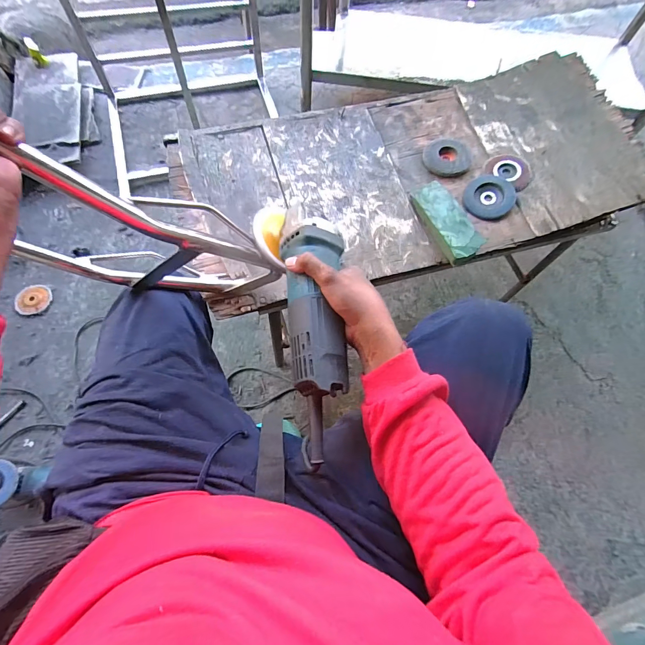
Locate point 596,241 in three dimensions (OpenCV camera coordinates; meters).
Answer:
(0.884, -0.263, 1.157)

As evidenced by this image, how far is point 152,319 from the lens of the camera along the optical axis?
518 mm

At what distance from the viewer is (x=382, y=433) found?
34.6cm

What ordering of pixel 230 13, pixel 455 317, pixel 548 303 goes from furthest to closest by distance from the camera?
pixel 230 13 → pixel 548 303 → pixel 455 317

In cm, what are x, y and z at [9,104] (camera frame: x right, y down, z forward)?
(-102.1, -71.3, 116.9)

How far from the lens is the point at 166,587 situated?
0.721 ft

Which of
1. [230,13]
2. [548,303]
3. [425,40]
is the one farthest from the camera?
[230,13]

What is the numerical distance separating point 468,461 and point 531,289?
952mm

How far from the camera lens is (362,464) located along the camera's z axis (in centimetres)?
38.1

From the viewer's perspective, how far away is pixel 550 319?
1055mm

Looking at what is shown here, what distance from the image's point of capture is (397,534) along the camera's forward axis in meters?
0.349

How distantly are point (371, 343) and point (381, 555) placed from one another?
20.5cm

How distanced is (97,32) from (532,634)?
2.368 meters

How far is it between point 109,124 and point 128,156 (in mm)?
156

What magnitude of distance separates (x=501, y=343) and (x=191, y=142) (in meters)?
0.691

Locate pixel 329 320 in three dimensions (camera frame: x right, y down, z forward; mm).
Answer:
(8, -2, 376)

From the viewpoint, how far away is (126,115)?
4.154 feet

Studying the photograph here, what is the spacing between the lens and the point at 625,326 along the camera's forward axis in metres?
1.047

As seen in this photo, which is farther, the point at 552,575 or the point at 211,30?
the point at 211,30

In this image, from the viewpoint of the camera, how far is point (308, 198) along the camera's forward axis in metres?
0.701

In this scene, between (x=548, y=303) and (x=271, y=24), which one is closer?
(x=548, y=303)

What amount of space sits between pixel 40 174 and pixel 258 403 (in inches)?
28.93

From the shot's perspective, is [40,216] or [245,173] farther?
[40,216]
